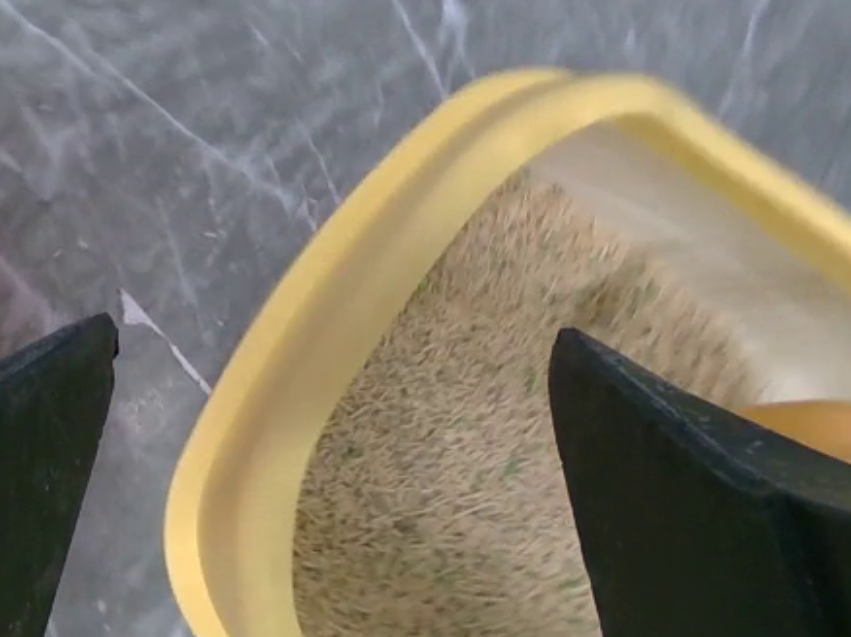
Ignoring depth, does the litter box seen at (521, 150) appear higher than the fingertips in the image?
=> Yes.
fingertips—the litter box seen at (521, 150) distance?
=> 5 inches, roughly.
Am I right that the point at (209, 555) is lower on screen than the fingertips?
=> Yes.
